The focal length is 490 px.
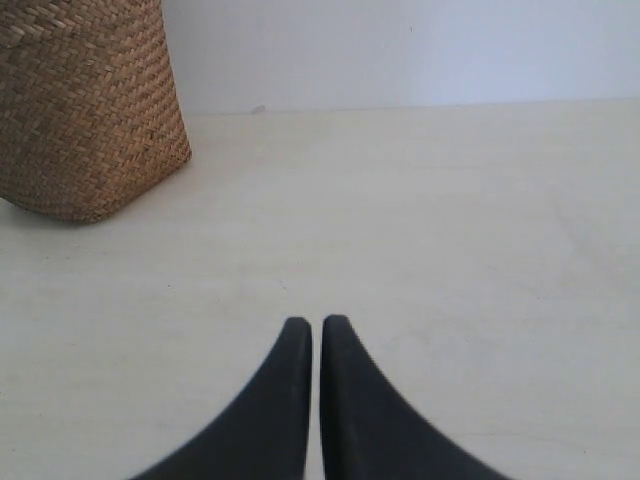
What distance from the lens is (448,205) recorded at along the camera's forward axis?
1.563 ft

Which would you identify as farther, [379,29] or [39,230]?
[379,29]

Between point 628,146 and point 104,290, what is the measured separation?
0.543m

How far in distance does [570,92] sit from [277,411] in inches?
26.34

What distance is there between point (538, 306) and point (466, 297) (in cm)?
4.9

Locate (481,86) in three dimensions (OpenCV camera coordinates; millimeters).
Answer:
(212, -172, 642)

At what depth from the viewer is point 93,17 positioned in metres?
0.423

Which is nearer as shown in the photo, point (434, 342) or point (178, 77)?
point (434, 342)

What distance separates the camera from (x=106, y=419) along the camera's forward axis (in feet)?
1.045

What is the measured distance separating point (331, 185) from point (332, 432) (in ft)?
1.490

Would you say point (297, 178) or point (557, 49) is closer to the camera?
point (297, 178)

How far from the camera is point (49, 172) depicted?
0.477 meters

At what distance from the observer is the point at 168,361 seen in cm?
35.3

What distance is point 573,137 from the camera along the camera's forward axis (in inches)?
22.06

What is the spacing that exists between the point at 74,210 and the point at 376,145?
341 mm

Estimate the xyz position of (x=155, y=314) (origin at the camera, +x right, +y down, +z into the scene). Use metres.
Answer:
(-0.129, 0.076, 0.394)

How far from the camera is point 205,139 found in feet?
2.192

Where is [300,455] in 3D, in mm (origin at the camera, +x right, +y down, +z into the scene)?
(-2, 32, 67)

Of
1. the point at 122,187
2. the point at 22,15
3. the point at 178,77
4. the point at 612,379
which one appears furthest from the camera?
the point at 178,77

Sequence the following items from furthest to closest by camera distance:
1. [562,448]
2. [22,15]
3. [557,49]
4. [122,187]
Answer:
[557,49] → [122,187] → [22,15] → [562,448]

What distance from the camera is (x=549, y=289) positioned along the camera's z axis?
14.59 inches

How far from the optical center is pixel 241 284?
16.27 inches

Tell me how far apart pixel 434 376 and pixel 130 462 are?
19.1 centimetres
